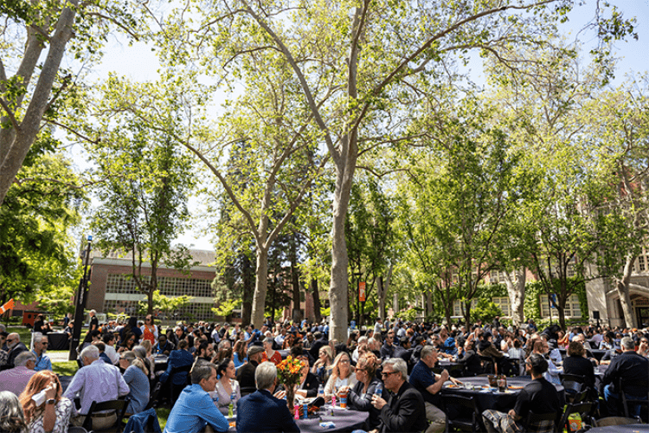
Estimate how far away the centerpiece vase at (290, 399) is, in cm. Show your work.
Opposite edges: (292, 383), (290, 413)
Physical span ~ 38.8 cm
Apparent span = sqrt((292 - 290)**2 + (413 - 383)**2) = 30 px
Focal length ~ 420 px
Distance from the camera = focal length * physical span / apparent span = 420 * 38.8 / 30 = 543.2 cm
